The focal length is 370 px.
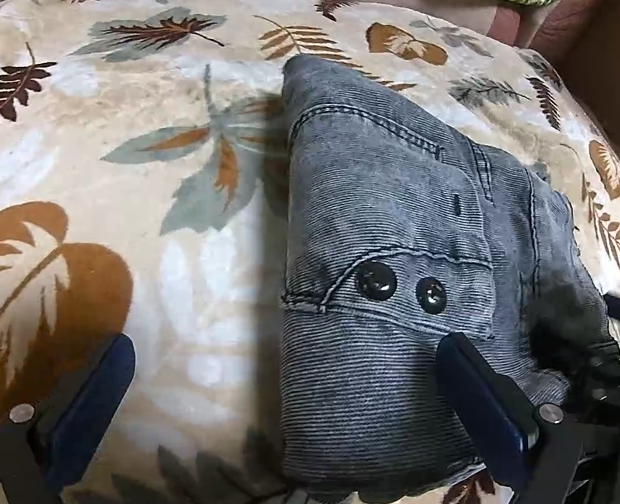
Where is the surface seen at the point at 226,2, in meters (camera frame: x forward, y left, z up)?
(0.370, 0.098, 0.308)

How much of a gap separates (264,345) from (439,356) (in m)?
0.079

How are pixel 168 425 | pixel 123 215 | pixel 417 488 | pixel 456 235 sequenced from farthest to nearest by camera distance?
pixel 123 215
pixel 456 235
pixel 168 425
pixel 417 488

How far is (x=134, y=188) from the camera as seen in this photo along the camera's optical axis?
0.184 metres

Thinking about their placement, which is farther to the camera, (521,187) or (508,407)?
(521,187)

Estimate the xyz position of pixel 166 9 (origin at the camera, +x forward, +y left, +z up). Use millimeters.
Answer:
(329, 160, 277)

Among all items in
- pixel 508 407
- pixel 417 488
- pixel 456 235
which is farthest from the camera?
pixel 456 235

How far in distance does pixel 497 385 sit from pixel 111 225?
0.581 ft

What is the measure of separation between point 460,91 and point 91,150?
1.276 feet

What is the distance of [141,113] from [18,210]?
0.109 m

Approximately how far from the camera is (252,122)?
24.1 cm

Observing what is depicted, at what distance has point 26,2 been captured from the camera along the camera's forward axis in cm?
23.2

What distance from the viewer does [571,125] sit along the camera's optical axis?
1.501ft

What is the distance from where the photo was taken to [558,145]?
32.8 cm

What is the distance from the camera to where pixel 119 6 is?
32.0cm

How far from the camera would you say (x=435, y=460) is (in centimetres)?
9.6

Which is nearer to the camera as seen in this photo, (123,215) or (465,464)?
(465,464)

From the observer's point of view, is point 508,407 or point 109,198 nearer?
point 508,407

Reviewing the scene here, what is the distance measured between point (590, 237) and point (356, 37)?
0.349 meters

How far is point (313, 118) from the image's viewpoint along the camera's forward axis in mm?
174

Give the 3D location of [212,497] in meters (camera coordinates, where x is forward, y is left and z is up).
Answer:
(0.119, 0.037, -0.099)

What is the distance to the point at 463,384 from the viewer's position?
91mm

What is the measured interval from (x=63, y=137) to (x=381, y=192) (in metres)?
0.199
